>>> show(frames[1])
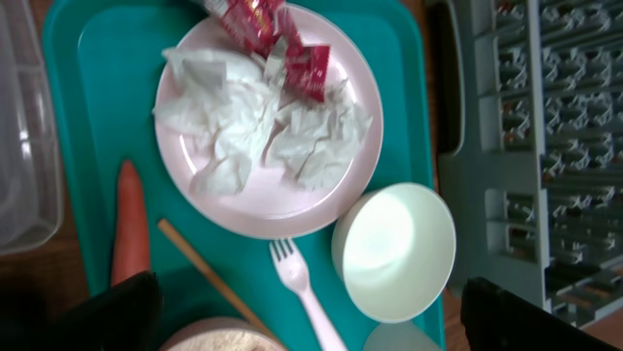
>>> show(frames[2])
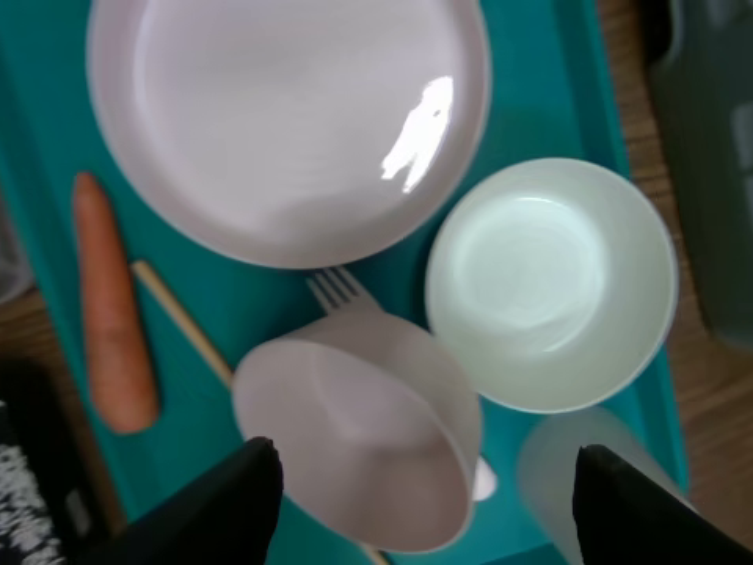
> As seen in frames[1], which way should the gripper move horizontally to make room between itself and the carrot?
Right
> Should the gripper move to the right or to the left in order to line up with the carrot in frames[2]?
Left
